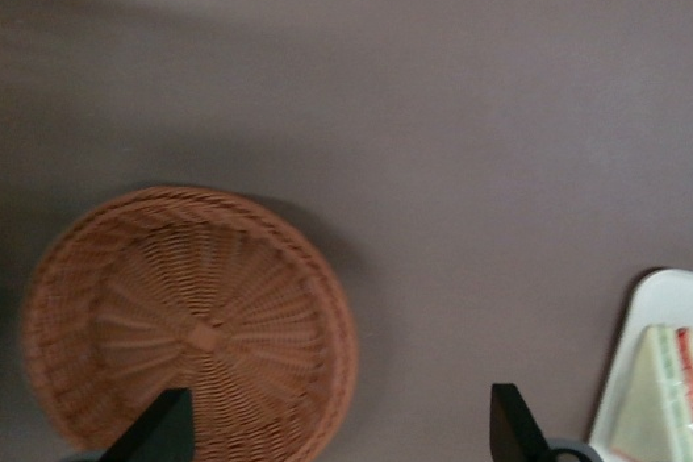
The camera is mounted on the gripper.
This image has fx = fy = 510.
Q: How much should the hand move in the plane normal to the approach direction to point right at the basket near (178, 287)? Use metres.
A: left 0.205 m; down 0.063 m
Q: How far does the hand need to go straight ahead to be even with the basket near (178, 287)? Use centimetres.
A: 30.4 cm
